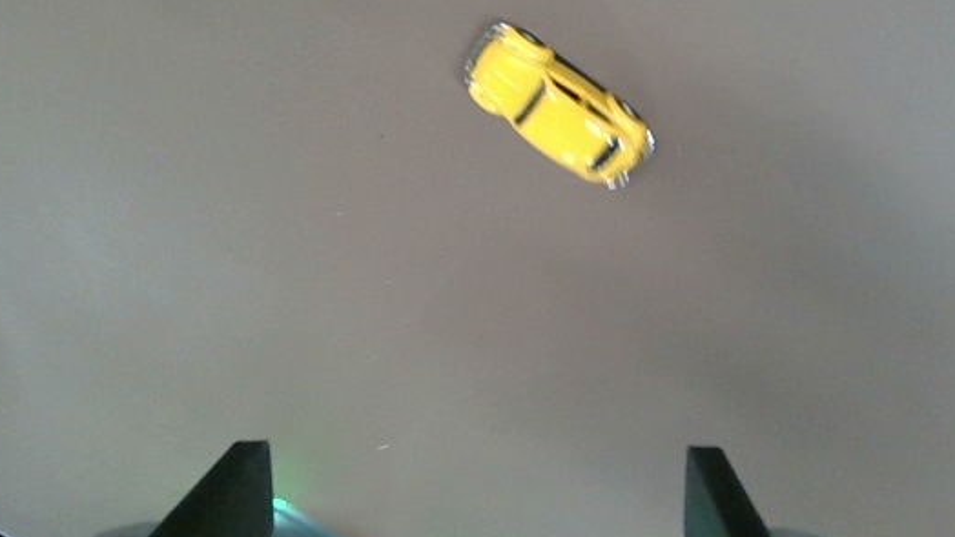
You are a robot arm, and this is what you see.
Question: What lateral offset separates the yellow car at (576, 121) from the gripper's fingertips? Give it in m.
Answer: With respect to the gripper tips, the lateral displacement of the yellow car at (576, 121) is 0.037m right.

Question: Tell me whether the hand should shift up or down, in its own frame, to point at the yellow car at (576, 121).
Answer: In the end effector's frame, the vertical direction toward the yellow car at (576, 121) is up.

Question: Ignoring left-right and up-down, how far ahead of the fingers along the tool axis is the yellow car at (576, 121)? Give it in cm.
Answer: The approach depth from the fingertips to the yellow car at (576, 121) is about 21.6cm.

